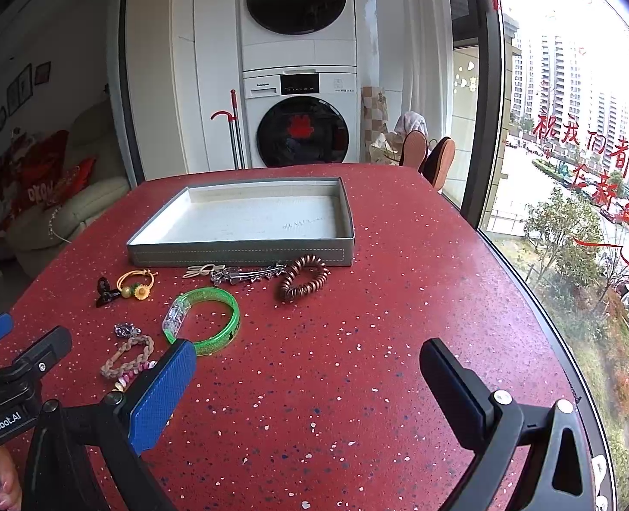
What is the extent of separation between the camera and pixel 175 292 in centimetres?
26.6

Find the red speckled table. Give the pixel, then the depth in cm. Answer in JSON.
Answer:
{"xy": [400, 273], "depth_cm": 28.6}

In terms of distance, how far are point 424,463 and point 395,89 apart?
5.275 feet

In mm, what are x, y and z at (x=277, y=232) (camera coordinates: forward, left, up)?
(355, 50, 31)

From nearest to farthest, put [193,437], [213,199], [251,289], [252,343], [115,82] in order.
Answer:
[193,437] → [252,343] → [251,289] → [213,199] → [115,82]

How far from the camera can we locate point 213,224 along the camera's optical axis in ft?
1.274

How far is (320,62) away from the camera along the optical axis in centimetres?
109.6

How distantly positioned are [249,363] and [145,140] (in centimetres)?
130.8

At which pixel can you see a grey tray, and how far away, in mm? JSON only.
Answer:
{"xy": [236, 258], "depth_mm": 296}

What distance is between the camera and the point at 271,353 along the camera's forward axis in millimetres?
204

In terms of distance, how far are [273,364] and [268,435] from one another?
0.060m

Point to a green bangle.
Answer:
(227, 331)

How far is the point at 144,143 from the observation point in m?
1.027

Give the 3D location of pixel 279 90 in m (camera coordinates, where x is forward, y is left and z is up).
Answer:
(1.177, 0.174, 0.858)

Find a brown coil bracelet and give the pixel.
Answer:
(302, 278)

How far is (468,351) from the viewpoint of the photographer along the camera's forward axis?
0.193 metres

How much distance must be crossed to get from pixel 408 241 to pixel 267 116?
4.010 feet

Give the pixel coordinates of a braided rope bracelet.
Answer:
(129,357)

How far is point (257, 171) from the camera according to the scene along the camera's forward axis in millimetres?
618

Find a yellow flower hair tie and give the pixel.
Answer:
(135, 286)

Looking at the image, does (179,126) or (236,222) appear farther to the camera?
(179,126)

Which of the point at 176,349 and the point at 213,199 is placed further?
the point at 213,199

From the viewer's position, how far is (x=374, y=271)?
0.953ft
